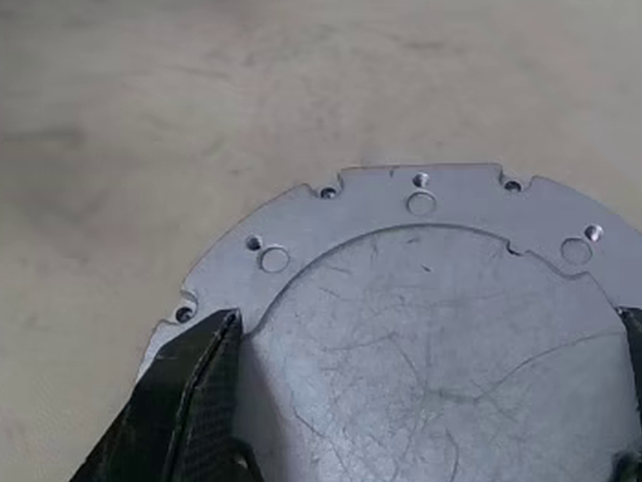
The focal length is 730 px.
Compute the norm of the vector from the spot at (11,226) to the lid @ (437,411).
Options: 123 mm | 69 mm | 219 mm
123 mm
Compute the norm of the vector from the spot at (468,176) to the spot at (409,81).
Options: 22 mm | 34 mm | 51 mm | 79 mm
79 mm
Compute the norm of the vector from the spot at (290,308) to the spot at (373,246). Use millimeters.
16 mm
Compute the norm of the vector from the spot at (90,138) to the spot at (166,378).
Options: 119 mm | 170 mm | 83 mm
119 mm
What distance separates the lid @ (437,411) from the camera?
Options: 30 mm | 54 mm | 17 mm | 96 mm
96 mm
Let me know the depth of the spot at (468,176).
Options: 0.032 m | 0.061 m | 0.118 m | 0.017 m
0.118 m
